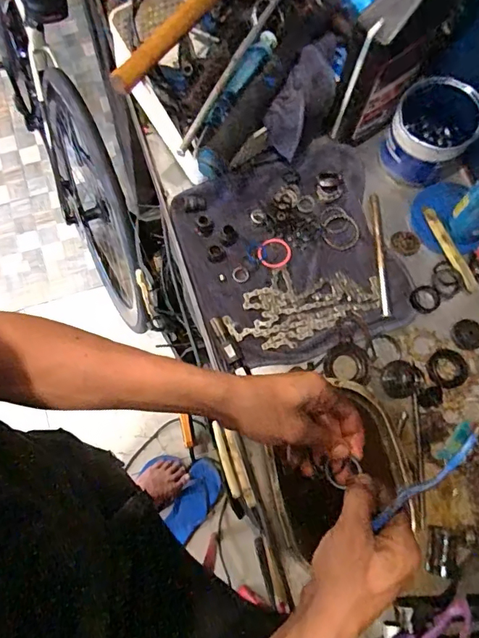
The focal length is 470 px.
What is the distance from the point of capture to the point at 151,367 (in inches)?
15.79

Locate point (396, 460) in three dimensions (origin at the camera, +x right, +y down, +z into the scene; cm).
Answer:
(17.9, 16.4, 55.3)

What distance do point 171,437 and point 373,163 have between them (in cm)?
94.1

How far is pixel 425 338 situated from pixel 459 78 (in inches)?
12.72

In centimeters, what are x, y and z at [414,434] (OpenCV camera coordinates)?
(20.8, 13.9, 57.9)

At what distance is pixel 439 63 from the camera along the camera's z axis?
1.984ft

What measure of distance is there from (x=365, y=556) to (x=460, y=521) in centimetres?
24.4

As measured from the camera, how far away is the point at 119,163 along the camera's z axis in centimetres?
167.1

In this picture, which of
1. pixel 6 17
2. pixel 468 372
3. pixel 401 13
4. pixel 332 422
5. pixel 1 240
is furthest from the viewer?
pixel 1 240

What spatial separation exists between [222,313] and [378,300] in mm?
202

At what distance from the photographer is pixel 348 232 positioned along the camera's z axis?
25.38 inches

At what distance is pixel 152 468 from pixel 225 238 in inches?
35.04

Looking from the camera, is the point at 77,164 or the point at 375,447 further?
the point at 77,164

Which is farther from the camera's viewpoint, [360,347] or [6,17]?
[6,17]

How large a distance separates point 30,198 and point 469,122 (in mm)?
1361

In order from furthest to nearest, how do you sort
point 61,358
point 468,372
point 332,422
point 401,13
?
1. point 468,372
2. point 401,13
3. point 332,422
4. point 61,358

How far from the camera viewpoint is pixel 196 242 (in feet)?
2.029

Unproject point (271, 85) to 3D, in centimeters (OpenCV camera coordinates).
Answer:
(3.7, -29.1, 59.7)

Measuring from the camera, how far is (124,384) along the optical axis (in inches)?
15.58

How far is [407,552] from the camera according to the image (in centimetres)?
37.4

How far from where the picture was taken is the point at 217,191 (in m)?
0.644

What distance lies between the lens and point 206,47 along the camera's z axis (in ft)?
2.337

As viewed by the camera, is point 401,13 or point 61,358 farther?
point 401,13
